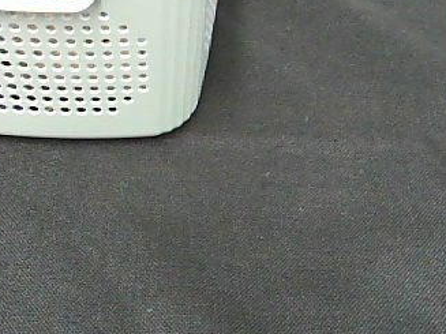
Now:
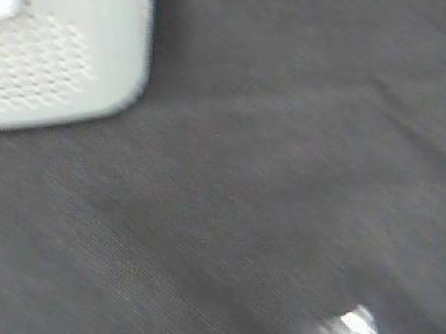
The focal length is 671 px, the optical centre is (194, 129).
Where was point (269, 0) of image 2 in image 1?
[326, 52]
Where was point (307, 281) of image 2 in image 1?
[343, 324]
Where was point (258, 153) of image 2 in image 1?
[302, 192]
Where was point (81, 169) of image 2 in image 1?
[122, 186]
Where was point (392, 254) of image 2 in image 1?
[435, 308]
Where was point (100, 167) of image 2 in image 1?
[142, 185]
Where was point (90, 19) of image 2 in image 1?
[155, 29]
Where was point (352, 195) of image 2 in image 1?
[397, 245]
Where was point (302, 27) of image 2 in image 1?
[357, 80]
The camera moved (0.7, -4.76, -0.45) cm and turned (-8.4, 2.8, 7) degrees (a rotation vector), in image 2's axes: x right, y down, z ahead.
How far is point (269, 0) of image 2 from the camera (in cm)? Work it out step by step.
Match in image 1: (326, 52)
Lens distortion: small
Without the rotation = (326, 52) rotated by (8.4, -2.8, -7) degrees = (279, -63)
Shift in y = -63 - 0 = -63 px
Pixels from centre = -63 - 129 = -192 px
Depth = (focal length × move down - pixels from centre × move ahead) / shift = (671 × (-4.76) - (-192) × (-0.45)) / (-63) = (-3193.96 - 86.4) / (-63) = -3280.36 / (-63) = 52.1 cm
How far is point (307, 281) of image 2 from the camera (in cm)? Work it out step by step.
Match in image 1: (343, 324)
Lens distortion: small
Without the rotation = (343, 324) rotated by (8.4, -2.8, -7) degrees = (321, 203)
Shift in y = 203 - 281 = -78 px
Pixels from centre = 203 - 129 = 74 px
Depth = (focal length × move down - pixels from centre × move ahead) / shift = (671 × (-4.76) - 74 × (-0.45)) / (-78) = (-3193.96 - (-33.3)) / (-78) = -3160.66 / (-78) = 40.5 cm
